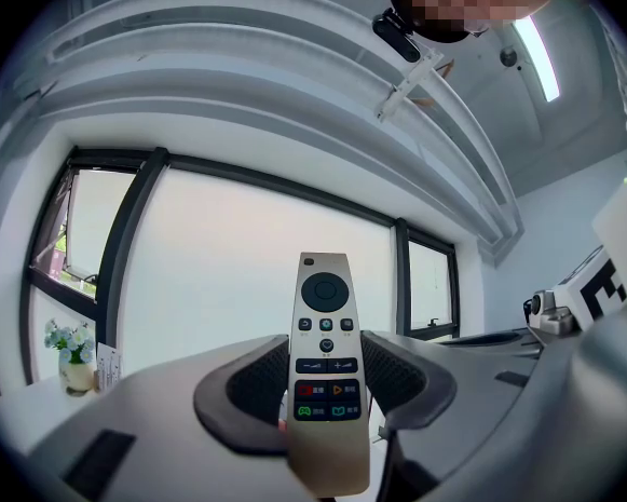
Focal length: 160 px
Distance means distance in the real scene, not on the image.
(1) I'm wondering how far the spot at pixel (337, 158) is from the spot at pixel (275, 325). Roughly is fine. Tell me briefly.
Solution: Around 87 centimetres, point to point.
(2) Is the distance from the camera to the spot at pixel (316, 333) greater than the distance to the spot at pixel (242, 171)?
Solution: no
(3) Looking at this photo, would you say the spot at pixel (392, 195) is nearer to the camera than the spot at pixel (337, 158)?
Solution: no
